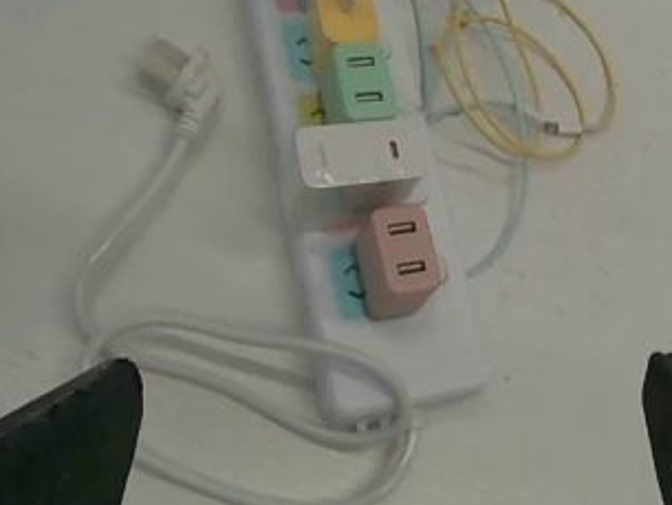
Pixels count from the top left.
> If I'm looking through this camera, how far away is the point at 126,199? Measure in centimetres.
Approx. 42.7 centimetres.
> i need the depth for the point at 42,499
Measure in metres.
Approx. 0.116 metres.
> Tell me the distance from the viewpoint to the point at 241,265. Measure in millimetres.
Approx. 428 millimetres.
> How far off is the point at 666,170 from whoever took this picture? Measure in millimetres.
Approx. 506 millimetres.
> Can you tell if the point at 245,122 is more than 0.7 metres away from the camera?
No.
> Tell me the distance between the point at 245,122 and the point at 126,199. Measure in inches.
Approx. 2.9 inches.
